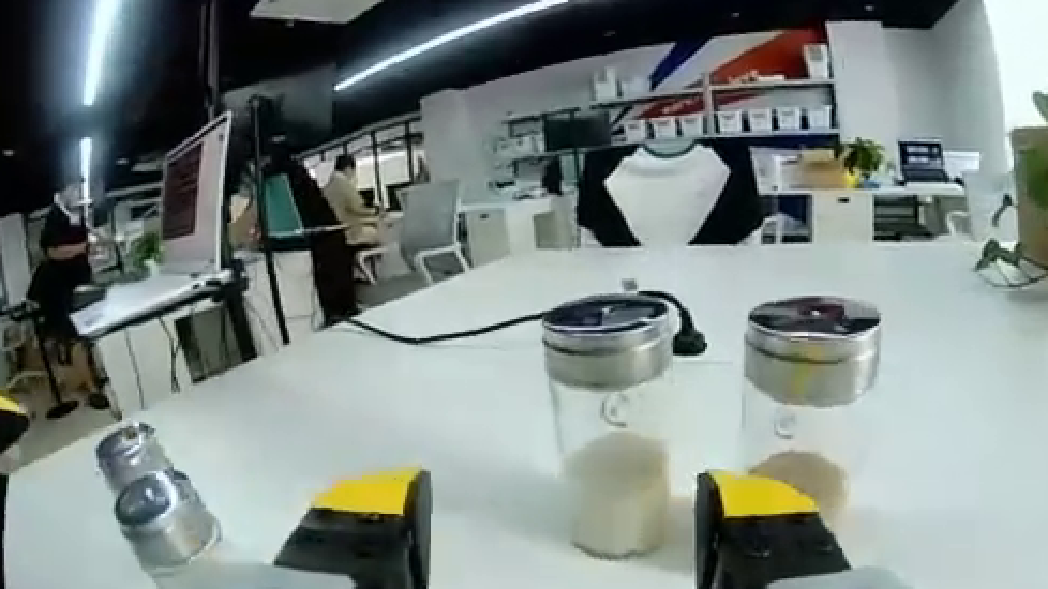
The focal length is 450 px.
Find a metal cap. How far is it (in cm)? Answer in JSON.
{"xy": [607, 343], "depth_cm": 16.8}
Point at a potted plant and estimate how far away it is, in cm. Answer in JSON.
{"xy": [864, 157], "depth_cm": 234.0}
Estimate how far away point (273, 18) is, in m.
2.48
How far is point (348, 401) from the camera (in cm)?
38.8
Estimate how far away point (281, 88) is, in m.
1.60
